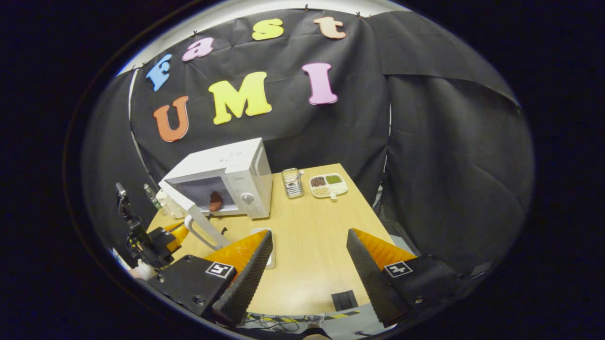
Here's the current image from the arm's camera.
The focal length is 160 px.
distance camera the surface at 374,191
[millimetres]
approximately 1199 millimetres
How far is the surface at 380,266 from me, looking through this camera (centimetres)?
approximately 7.1 centimetres
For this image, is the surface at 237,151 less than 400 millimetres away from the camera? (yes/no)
no
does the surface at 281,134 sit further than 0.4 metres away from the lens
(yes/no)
yes
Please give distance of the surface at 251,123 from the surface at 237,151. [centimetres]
approximately 37.4 centimetres
